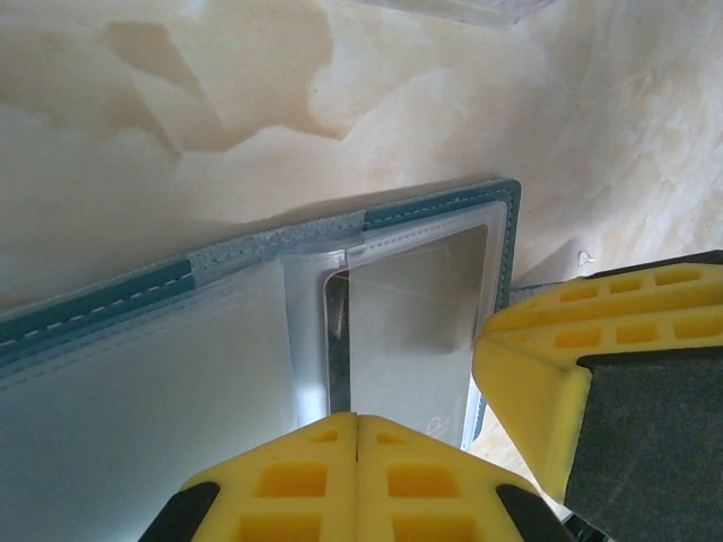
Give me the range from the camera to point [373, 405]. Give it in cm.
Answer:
12.4 centimetres.
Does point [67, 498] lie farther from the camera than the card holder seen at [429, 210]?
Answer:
No.
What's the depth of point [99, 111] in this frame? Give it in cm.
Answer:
6.8 centimetres.
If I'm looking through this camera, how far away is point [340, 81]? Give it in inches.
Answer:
3.6 inches.
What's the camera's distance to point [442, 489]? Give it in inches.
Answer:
2.8 inches.
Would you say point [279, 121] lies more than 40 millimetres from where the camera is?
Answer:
Yes.
